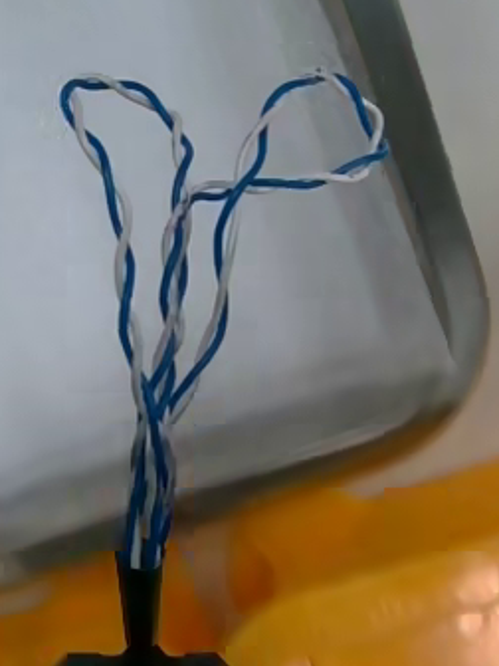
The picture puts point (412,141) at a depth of 19.1 cm.
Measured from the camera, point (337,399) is 23.3 cm away.
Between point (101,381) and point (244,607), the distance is 8.4 cm.
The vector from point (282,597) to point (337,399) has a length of 6.7 cm.
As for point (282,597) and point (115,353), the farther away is point (115,353).
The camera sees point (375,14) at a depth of 18.5 cm.
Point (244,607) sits 24.8 cm from the camera.
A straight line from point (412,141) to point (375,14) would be 3.1 cm long.
